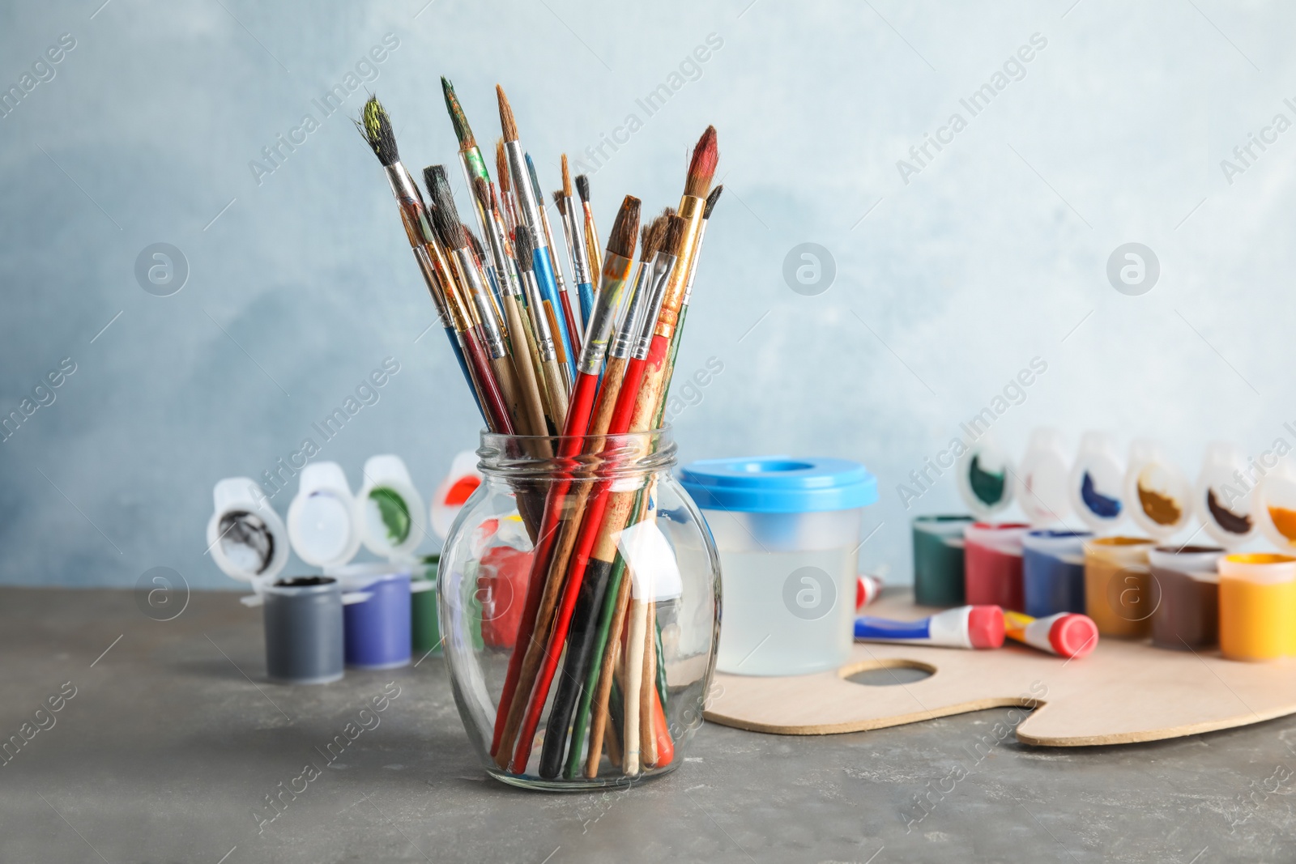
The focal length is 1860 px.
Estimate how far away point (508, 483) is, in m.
0.595
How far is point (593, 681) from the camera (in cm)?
57.4
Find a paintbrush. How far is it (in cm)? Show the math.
Location: (554, 514)
Edge pixels: (503, 767), (632, 196)
Span in the image = √((632 − 503)² + (767 − 196)²) = 585 px
Physical span ≈ 18.3 cm
Distance = focal length × physical span ÷ span in the image = 1860 × 18.3 ÷ 585 = 58.2 cm
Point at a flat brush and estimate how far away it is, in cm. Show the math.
Location: (418, 231)
Edge pixels: (371, 96), (488, 425)
Span in the image = √((488 − 371)² + (425 − 96)²) = 349 px
Physical span ≈ 11.1 cm
Distance = focal length × physical span ÷ span in the image = 1860 × 11.1 ÷ 349 = 59.2 cm
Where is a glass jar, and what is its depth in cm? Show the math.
Location: (580, 610)
Edge pixels: (577, 440), (582, 786)
Span in the image = √((582 − 577)² + (786 − 440)²) = 346 px
Physical span ≈ 11.0 cm
Distance = focal length × physical span ÷ span in the image = 1860 × 11.0 ÷ 346 = 59.1 cm
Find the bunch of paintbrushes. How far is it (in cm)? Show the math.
Location: (565, 416)
Edge pixels: (498, 90), (612, 768)
Span in the image = √((612 − 498)² + (768 − 90)²) = 688 px
Physical span ≈ 21.7 cm
Distance = focal length × physical span ÷ span in the image = 1860 × 21.7 ÷ 688 = 58.7 cm
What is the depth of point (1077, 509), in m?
0.827
